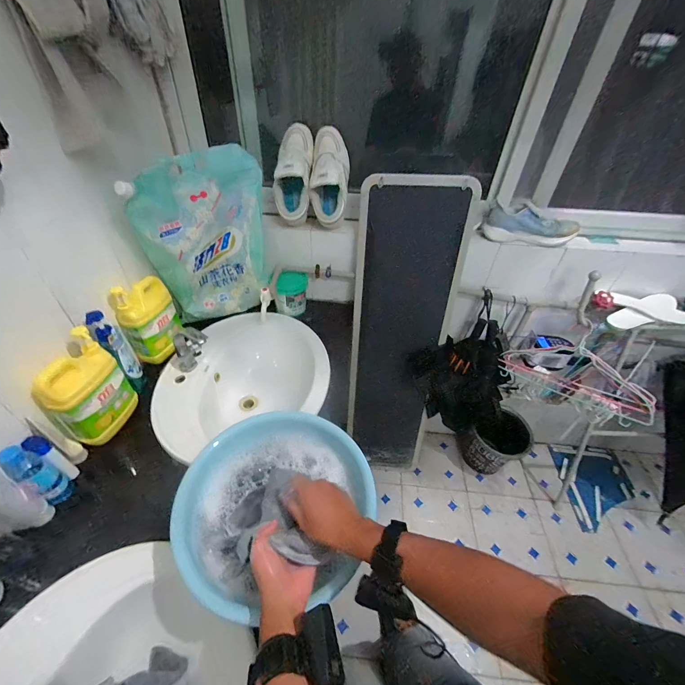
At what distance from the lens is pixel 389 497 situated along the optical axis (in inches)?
56.68

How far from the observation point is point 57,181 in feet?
2.039

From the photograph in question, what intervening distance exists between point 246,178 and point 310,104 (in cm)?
37.7

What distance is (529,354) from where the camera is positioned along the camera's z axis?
45.79 inches

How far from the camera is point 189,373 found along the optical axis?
35.05 inches

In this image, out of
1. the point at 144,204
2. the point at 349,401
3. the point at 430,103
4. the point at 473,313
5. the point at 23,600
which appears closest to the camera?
the point at 23,600

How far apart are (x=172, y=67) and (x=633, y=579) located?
2.238 meters

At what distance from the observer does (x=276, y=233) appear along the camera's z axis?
100.3 cm

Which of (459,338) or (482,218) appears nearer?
(482,218)

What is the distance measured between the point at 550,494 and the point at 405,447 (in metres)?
0.680

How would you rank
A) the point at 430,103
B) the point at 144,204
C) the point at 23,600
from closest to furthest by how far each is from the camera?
1. the point at 23,600
2. the point at 144,204
3. the point at 430,103

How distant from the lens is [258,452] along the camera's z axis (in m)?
0.654

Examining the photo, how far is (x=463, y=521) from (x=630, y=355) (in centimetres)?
89.6

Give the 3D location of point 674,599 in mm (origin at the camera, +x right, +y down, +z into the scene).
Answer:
(1186, 918, 1139)

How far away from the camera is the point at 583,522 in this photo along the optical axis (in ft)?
4.461

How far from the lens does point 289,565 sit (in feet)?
1.434

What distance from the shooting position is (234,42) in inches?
33.53

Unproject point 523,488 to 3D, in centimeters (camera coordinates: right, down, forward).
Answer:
(82.7, 66.9, 145.4)

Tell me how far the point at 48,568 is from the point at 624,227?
167.7 centimetres

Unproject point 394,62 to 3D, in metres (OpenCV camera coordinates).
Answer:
(0.151, -0.811, 0.938)

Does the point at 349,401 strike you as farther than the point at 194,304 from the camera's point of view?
Yes

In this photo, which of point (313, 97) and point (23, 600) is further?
point (313, 97)

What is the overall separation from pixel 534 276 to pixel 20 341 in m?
1.350
